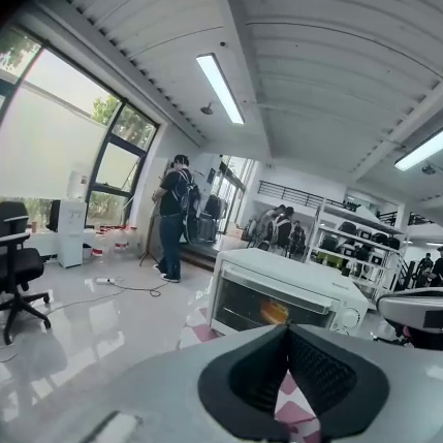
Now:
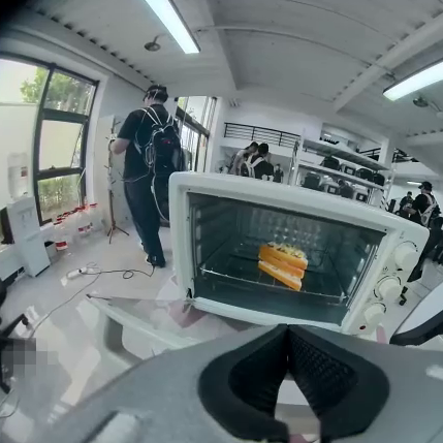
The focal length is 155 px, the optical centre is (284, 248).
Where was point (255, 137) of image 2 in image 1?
[285, 197]
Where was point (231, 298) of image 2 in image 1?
[238, 329]
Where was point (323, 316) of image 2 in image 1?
hidden
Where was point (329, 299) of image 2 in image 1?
hidden
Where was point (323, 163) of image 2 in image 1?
[341, 228]
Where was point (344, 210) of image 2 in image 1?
[306, 286]
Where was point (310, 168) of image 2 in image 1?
[329, 232]
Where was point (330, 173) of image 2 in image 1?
[347, 237]
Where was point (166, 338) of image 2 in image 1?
[191, 342]
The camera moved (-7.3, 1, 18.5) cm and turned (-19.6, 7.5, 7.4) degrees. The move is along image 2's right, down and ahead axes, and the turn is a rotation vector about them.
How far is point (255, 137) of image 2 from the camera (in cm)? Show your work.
In image 1: (285, 197)
Lens distortion: too large to triangulate
Estimated depth ≈ 379.4 cm
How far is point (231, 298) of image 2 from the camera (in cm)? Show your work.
In image 1: (238, 329)
Lens distortion: too large to triangulate
Estimated depth ≈ 30.4 cm
